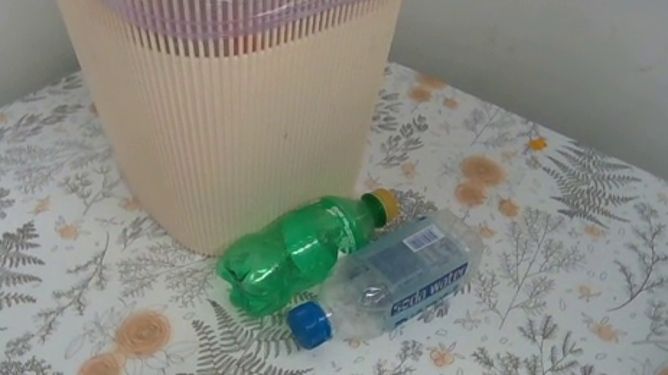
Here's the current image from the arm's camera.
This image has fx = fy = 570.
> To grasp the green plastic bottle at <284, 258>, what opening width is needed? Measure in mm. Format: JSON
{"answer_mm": 60}
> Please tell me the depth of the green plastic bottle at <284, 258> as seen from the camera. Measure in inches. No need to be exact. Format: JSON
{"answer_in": 17}
